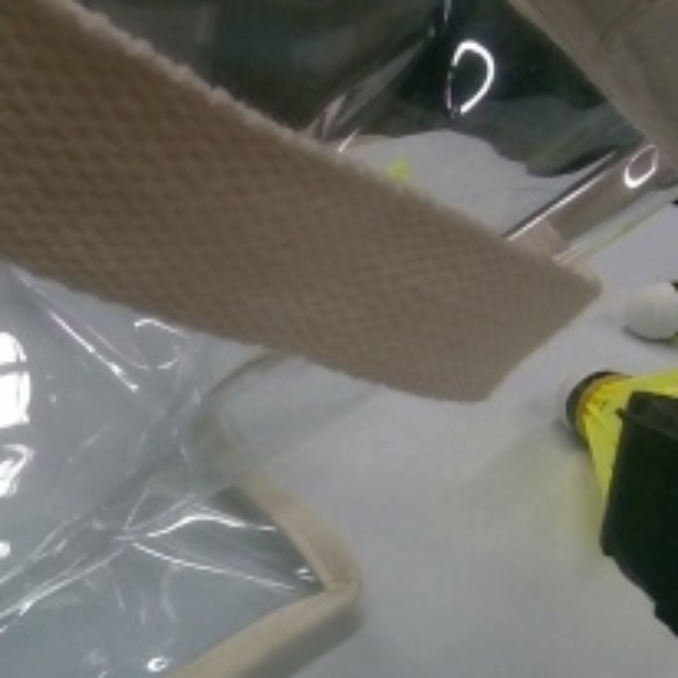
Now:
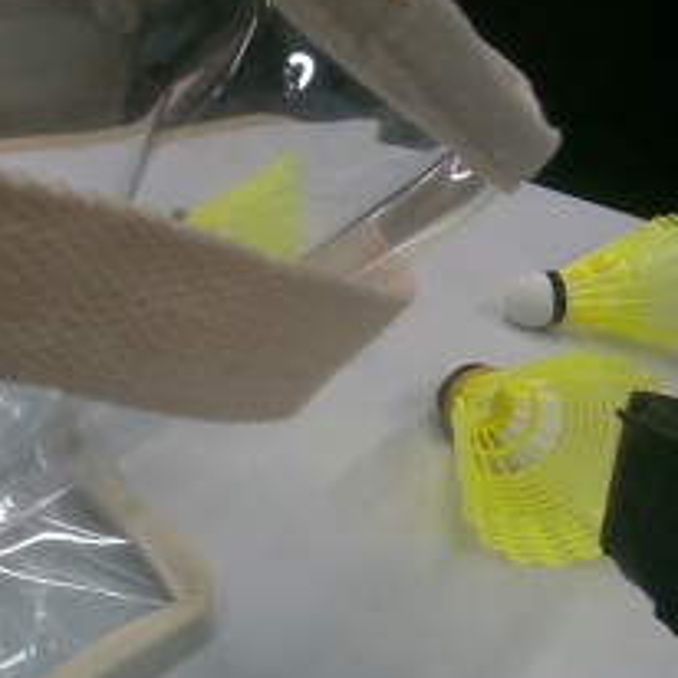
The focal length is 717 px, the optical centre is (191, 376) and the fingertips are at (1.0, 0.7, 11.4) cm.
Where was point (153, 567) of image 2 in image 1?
[302, 555]
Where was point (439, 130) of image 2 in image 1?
[651, 123]
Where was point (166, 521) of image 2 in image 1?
[312, 514]
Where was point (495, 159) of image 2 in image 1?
out of view
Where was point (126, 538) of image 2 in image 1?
[275, 526]
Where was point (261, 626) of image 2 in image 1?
[408, 618]
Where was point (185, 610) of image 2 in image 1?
[336, 597]
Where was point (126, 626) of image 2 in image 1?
[278, 612]
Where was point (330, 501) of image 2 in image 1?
[465, 502]
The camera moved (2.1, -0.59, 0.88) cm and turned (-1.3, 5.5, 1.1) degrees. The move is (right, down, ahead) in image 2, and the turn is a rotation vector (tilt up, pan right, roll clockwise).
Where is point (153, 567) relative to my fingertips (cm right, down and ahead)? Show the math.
Same point in image 1: (302, 555)
Lens distortion: small
Without the rotation = (302, 555) rotated by (1.3, -5.5, -1.1) degrees = (235, 535)
Shift in x = 235 - 153 = 82 px
Pixels from centre = 235 - 191 = 44 px
Depth = (focal length * move right - pixels from centre * move ahead) / shift = (717 * 2.1 - 44 * 0.88) / 82 = (1505.7 - 38.72) / 82 = 1466.98 / 82 = 17.9 cm
Right of the camera = (x - centre x) * depth / focal length = (153 - 191) * 17.9 / 717 = -0.9 cm
Down from the camera = (y - centre y) * depth / focal length = (567 - 376) * 17.9 / 717 = 4.8 cm
Offset = (right, down, depth) - fingertips = (-0.9, 4.8, 17.9) - (1.0, 0.7, 11.4) = (-1.9, 4.1, 6.5) cm
Between the fingers? no
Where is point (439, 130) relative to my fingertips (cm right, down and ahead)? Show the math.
Same point in image 1: (651, 123)
Lens distortion: small
Without the rotation = (651, 123) rotated by (1.3, -5.5, -1.1) degrees = (558, 111)
Shift in x = 558 - 439 = 119 px
Pixels from centre = 558 - 191 = 367 px
Depth = (focal length * move right - pixels from centre * move ahead) / shift = (717 * 2.1 - 367 * 0.88) / 119 = (1505.7 - 322.96) / 119 = 1182.74 / 119 = 9.9 cm
Right of the camera = (x - centre x) * depth / focal length = (439 - 191) * 9.9 / 717 = 3.4 cm
Down from the camera = (y - centre y) * depth / focal length = (130 - 376) * 9.9 / 717 = -3.4 cm
Offset = (right, down, depth) - fingertips = (3.4, -3.4, 9.9) - (1.0, 0.7, 11.4) = (2.4, -4.1, -1.5) cm
Between the fingers? no
